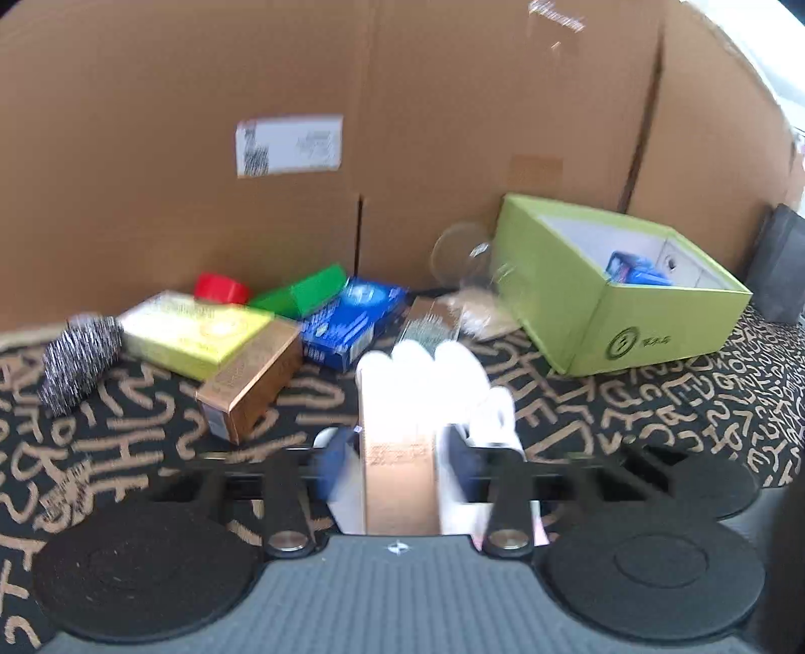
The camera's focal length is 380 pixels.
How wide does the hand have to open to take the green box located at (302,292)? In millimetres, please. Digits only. 25
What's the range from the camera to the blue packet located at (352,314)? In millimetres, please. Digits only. 273
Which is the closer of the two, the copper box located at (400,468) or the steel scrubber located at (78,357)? copper box
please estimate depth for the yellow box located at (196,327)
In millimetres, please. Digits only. 231
